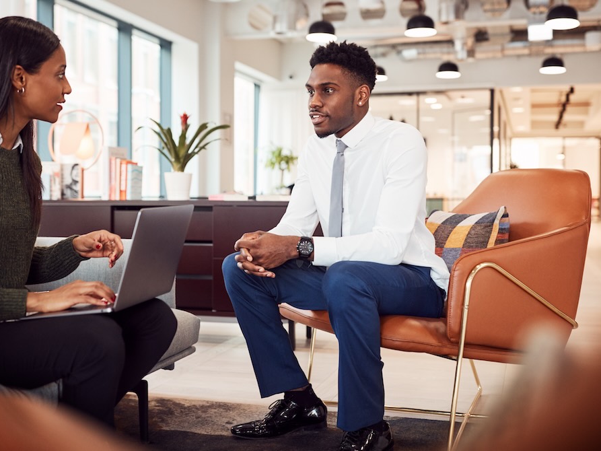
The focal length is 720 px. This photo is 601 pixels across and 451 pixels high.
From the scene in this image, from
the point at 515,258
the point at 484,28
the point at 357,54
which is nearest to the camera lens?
the point at 515,258

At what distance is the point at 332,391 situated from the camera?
9.77 ft

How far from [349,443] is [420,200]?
2.49 ft

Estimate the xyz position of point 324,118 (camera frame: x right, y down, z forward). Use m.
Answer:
(0.08, -0.36, 2.41)

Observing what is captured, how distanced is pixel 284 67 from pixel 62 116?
6.04 m

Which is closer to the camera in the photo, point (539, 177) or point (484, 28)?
point (539, 177)

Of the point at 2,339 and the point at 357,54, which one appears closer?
the point at 2,339

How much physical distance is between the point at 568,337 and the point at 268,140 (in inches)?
393

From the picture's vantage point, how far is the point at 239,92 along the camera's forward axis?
11.0 meters

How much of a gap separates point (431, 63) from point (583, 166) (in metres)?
18.5

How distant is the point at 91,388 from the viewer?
1.51m

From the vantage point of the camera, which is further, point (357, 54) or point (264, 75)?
point (264, 75)

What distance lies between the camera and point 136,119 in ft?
27.0

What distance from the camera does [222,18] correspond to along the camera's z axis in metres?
9.08

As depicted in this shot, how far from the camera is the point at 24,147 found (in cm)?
172

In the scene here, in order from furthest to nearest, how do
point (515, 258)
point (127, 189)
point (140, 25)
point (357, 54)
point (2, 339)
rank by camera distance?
point (140, 25)
point (127, 189)
point (357, 54)
point (515, 258)
point (2, 339)

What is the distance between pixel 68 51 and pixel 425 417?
5645 millimetres

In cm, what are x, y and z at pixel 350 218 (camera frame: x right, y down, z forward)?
(16, -2, 240)

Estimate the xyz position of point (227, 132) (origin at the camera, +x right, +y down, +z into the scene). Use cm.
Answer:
(-96, -122, 945)

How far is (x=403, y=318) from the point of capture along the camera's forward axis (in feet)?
6.89

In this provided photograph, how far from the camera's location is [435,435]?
7.90 feet

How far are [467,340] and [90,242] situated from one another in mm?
1064

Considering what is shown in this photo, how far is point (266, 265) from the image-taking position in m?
2.16
